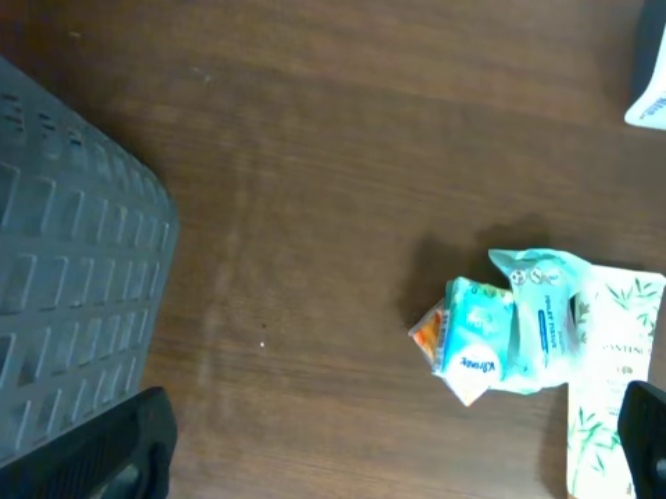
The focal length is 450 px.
**Suppose the right side of the image were blacked out. Would the part of the grey crate at (68, 219) be hidden?**
no

**Would a gripper entering from the right border of the photo reach the packet at (545, 272) sooner than one entering from the left border?**
yes

**To put the grey crate at (68, 219) dead centre, is aiming the camera a bit more to the right the correct fix?**
no

